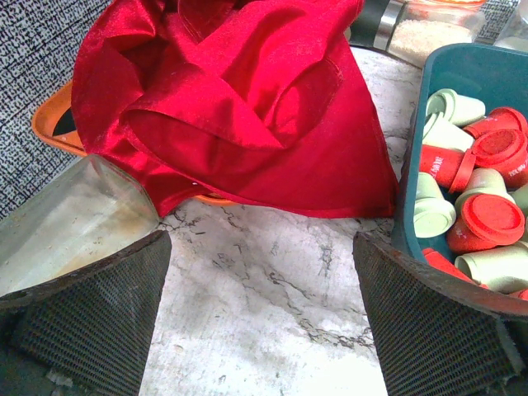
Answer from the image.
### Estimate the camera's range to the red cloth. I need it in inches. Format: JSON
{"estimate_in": 10.1}

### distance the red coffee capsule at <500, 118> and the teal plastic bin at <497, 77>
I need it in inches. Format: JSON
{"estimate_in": 1.7}

